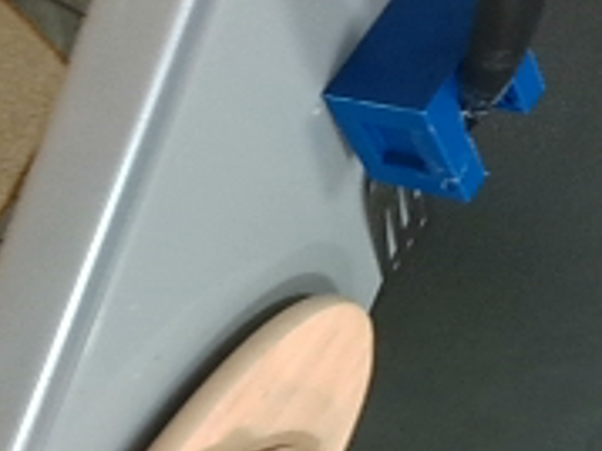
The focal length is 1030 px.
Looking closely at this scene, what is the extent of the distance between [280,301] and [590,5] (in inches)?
11.78

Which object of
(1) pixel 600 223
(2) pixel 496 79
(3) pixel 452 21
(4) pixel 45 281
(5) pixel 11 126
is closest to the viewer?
(4) pixel 45 281

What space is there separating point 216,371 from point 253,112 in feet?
0.26

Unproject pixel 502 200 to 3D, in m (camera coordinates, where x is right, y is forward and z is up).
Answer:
(0.110, 0.562, 0.014)

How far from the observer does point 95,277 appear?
0.26 meters

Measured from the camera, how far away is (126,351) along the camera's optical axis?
0.923ft

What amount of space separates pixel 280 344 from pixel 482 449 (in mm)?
258

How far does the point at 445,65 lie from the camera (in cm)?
30.0

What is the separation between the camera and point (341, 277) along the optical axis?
15.12 inches

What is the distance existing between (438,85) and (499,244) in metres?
0.28

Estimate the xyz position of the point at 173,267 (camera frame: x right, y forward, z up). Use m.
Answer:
(-0.036, 0.286, -0.012)

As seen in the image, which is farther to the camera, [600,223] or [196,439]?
[600,223]

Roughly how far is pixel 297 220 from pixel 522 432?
25.3cm

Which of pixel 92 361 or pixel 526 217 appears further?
pixel 526 217

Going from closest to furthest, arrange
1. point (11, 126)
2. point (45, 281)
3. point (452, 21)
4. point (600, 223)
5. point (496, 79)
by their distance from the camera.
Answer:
1. point (45, 281)
2. point (496, 79)
3. point (452, 21)
4. point (11, 126)
5. point (600, 223)

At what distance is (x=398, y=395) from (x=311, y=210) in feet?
0.82

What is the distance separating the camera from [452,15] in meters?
0.31

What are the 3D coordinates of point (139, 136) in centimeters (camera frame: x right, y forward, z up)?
(-4.0, 25.8, 2.2)

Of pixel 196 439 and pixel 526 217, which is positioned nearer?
pixel 196 439

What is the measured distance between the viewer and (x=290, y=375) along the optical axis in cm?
33.3

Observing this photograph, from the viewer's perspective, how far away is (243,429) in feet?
1.05

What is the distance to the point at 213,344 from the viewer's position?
1.049 ft

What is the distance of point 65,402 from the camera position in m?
0.27
